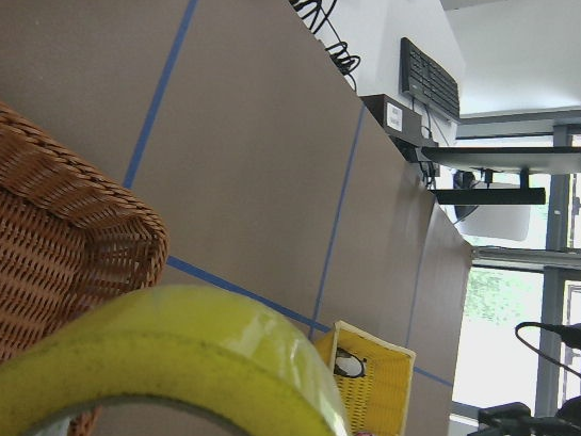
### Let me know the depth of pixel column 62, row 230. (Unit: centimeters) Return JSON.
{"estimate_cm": 41.5}

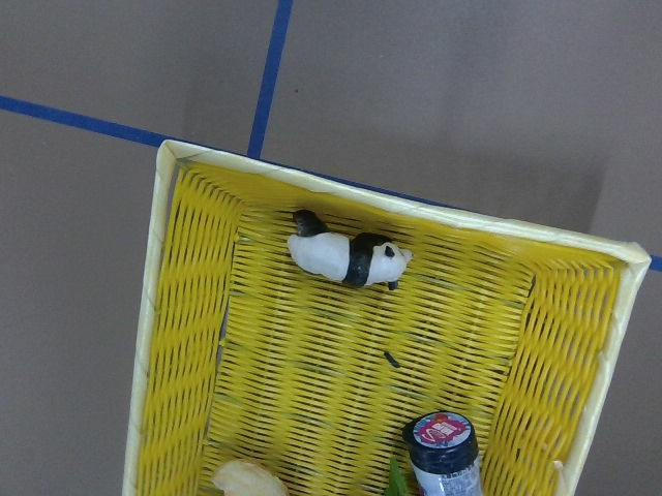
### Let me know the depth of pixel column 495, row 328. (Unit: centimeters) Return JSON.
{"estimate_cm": 34.3}

